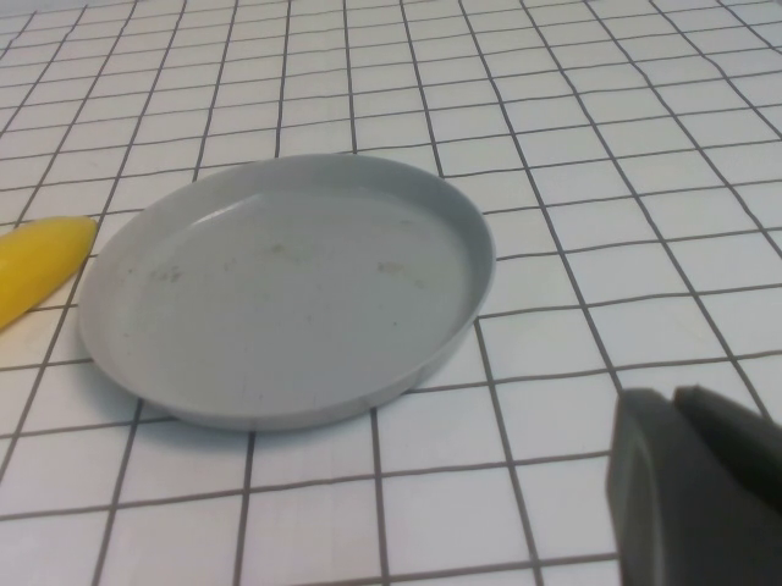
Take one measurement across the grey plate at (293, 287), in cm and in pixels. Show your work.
True span: about 19.0 cm
Edge pixels: (79, 331), (494, 257)
Span in pixels = sqrt((494 - 79)^2 + (331 - 257)^2) = 422 px
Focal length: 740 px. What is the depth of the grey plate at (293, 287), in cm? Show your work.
Depth = focal length * true span / span in pixels = 740 * 19.0 / 422 = 33.3 cm
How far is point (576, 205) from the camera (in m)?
0.39
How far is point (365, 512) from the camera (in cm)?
26.7
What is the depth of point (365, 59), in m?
0.55
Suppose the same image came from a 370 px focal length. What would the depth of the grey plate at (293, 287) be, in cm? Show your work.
Depth = focal length * true span / span in pixels = 370 * 19.0 / 422 = 16.7 cm
